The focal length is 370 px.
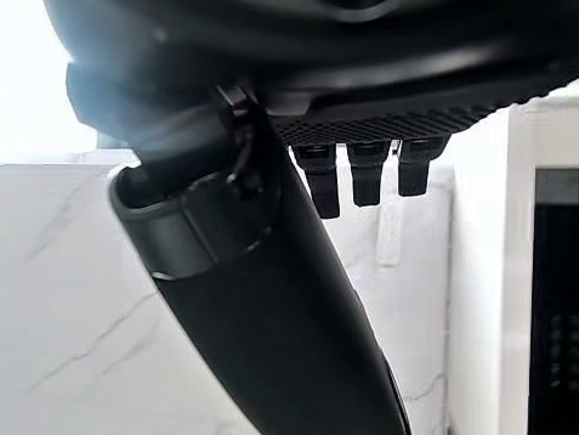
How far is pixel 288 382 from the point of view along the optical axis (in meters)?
0.068

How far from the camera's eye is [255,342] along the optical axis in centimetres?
6.5

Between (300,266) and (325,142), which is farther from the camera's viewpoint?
(325,142)

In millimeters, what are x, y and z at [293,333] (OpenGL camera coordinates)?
(1, -21, -64)

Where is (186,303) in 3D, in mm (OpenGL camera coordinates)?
(-18, -15, -65)

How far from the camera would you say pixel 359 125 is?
0.232 ft

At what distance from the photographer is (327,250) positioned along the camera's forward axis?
2.62 inches

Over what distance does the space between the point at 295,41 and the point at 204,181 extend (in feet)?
0.077

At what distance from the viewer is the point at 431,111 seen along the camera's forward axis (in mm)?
60

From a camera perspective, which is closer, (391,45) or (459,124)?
(391,45)

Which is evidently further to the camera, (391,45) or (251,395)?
(251,395)

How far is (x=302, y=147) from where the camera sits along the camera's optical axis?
108 millimetres

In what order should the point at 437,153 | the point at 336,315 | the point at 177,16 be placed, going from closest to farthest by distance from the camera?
the point at 177,16, the point at 336,315, the point at 437,153

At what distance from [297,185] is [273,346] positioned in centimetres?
2.9

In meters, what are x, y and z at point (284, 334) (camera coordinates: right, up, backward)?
(-0.001, -0.021, -0.064)

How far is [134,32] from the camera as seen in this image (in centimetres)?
4.7

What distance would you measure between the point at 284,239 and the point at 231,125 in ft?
0.064

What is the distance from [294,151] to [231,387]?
67 millimetres

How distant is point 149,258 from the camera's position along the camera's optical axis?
0.062 m

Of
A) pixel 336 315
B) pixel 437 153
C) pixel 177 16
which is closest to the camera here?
pixel 177 16

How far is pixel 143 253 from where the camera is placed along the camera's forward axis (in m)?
0.062

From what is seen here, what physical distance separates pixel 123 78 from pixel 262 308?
40 mm
